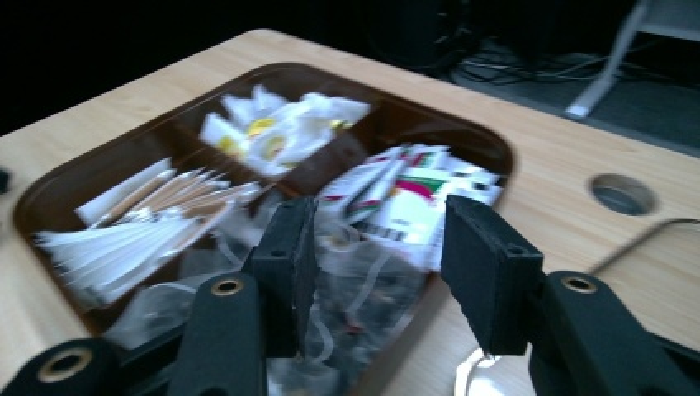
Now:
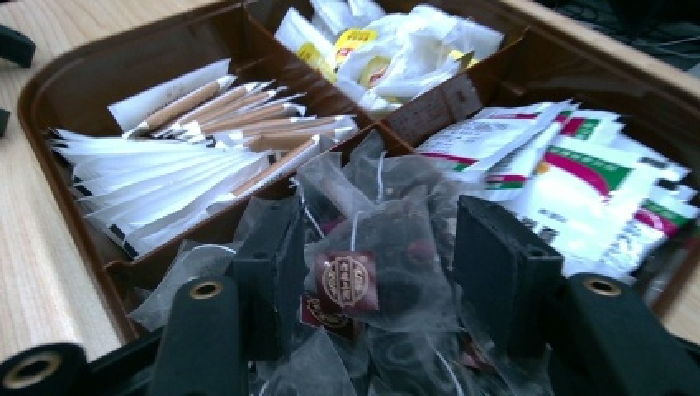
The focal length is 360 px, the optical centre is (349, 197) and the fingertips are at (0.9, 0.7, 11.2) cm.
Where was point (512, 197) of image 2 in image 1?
[369, 215]
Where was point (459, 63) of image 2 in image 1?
[333, 131]
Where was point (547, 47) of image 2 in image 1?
[399, 108]
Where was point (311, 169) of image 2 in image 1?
[228, 222]
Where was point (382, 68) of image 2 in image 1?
[280, 144]
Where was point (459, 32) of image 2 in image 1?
[339, 107]
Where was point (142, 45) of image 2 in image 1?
[100, 160]
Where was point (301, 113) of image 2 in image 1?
[223, 186]
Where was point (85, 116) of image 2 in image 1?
[61, 218]
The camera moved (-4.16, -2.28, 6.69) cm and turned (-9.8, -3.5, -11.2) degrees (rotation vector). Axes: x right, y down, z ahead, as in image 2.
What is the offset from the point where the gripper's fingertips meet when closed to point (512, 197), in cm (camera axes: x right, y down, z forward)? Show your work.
Match in image 1: (369, 215)
Lens distortion: small
With the camera's turn undone = (369, 215) rotated by (9.8, 3.5, 11.2) degrees = (393, 159)
Disparity in x = 393 - 512 = -119 px
Pixels from centre = 393 - 349 = 44 px
Depth = (focal length * move right - pixels from centre * move ahead) / disparity = (360 * (-4.16) - 44 * 6.69) / (-119) = (-1497.6 - 294.36) / (-119) = -1791.96 / (-119) = 15.1 cm
Right of the camera = (x - centre x) * depth / focal length = (512 - 349) * 15.1 / 360 = 6.8 cm
Down from the camera = (y - centre y) * depth / focal length = (197 - 197) * 15.1 / 360 = 0.0 cm
From the fingertips = (right, down, depth) - fingertips = (6.8, 0.0, 15.1) - (0.9, 0.7, 11.2) = (5.9, -0.7, 3.9) cm
Between the fingers? no
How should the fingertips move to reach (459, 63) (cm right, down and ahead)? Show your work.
Match in image 1: (333, 131)
Lens distortion: small
With the camera's turn undone = (333, 131) rotated by (9.8, 3.5, 11.2) degrees = (375, 65)
Disparity in x = 375 - 459 = -84 px
Pixels from centre = 375 - 349 = 26 px
Depth = (focal length * move right - pixels from centre * move ahead) / disparity = (360 * (-4.16) - 26 * 6.69) / (-84) = (-1497.6 - 173.94) / (-84) = -1671.54 / (-84) = 19.9 cm
Right of the camera = (x - centre x) * depth / focal length = (459 - 349) * 19.9 / 360 = 6.1 cm
Down from the camera = (y - centre y) * depth / focal length = (63 - 197) * 19.9 / 360 = -7.4 cm
From the fingertips = (right, down, depth) - fingertips = (6.1, -7.4, 19.9) - (0.9, 0.7, 11.2) = (5.2, -8.1, 8.7) cm
Between the fingers? no
